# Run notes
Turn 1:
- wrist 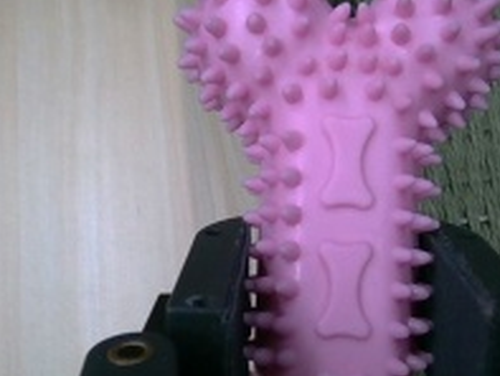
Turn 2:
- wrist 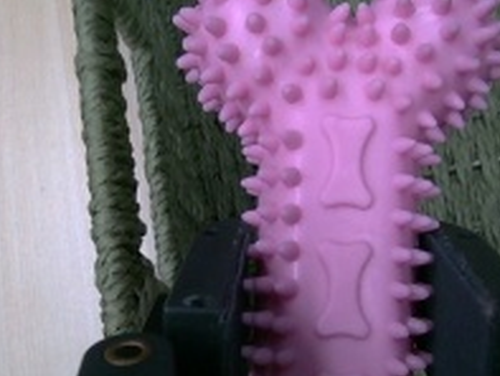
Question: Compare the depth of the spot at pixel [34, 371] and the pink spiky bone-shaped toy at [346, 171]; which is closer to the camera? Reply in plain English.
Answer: Of the spot at pixel [34, 371] and the pink spiky bone-shaped toy at [346, 171], the one in front from the camera's view is the pink spiky bone-shaped toy at [346, 171].

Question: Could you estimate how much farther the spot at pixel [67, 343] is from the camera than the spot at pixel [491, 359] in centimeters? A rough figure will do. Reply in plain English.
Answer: Seen from the camera, the spot at pixel [67, 343] lies further off than the spot at pixel [491, 359] by about 17 cm.

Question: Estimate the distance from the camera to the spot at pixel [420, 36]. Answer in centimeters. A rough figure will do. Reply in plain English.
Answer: The spot at pixel [420, 36] has a depth from the camera of 8 cm.

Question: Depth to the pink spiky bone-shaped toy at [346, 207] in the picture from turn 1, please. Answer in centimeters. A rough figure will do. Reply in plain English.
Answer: The distance between the lens and the pink spiky bone-shaped toy at [346, 207] in the picture from turn 1 is 8 cm.

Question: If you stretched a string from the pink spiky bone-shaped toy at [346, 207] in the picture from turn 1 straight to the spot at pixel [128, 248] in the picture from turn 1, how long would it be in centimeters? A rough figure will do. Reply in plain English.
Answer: distance from the pink spiky bone-shaped toy at [346, 207] in the picture from turn 1 to the spot at pixel [128, 248] in the picture from turn 1 is roughly 22 cm

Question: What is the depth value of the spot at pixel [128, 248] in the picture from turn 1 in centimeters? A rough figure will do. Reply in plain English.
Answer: The range from the camera to the spot at pixel [128, 248] in the picture from turn 1 is 29 cm.

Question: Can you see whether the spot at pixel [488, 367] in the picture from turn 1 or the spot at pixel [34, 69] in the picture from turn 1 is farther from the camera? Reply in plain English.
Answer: Of the spot at pixel [488, 367] in the picture from turn 1 and the spot at pixel [34, 69] in the picture from turn 1, the camera is farther from the spot at pixel [34, 69] in the picture from turn 1.

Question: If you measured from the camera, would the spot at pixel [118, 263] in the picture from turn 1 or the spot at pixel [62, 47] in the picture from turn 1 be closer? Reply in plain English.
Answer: Checking the spot at pixel [118, 263] in the picture from turn 1 against the spot at pixel [62, 47] in the picture from turn 1, the one with less depth is the spot at pixel [118, 263] in the picture from turn 1.

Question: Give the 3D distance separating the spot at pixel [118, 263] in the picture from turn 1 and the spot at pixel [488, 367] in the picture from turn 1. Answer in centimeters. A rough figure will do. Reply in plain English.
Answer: Between the spot at pixel [118, 263] in the picture from turn 1 and the spot at pixel [488, 367] in the picture from turn 1, the distance is 24 cm.

